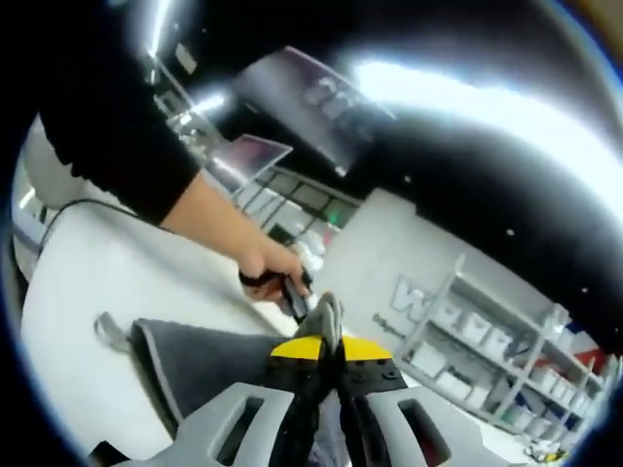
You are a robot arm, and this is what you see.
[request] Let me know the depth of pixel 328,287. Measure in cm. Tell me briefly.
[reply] 283 cm, roughly.
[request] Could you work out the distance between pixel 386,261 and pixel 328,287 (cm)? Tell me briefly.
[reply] Around 91 cm, point to point.
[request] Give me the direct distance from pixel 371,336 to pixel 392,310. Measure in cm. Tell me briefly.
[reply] They're about 44 cm apart.
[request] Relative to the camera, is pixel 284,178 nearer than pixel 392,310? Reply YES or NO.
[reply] NO
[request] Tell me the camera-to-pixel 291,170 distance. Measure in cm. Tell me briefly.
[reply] Roughly 497 cm from the viewpoint.
